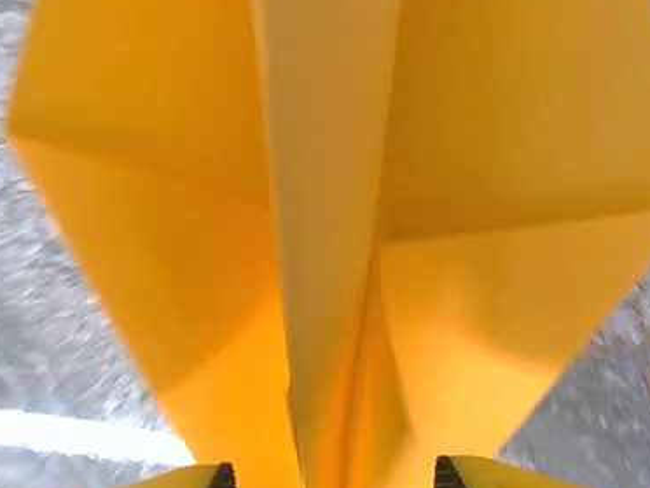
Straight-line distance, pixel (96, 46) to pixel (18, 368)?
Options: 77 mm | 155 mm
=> 77 mm
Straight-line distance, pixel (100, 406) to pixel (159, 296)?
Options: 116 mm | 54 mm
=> 54 mm
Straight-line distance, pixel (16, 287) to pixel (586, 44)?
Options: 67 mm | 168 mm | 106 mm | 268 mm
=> 106 mm
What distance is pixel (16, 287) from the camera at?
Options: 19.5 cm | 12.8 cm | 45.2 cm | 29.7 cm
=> 12.8 cm
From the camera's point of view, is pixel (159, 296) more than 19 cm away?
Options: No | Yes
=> No
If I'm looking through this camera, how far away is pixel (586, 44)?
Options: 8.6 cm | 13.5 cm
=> 8.6 cm
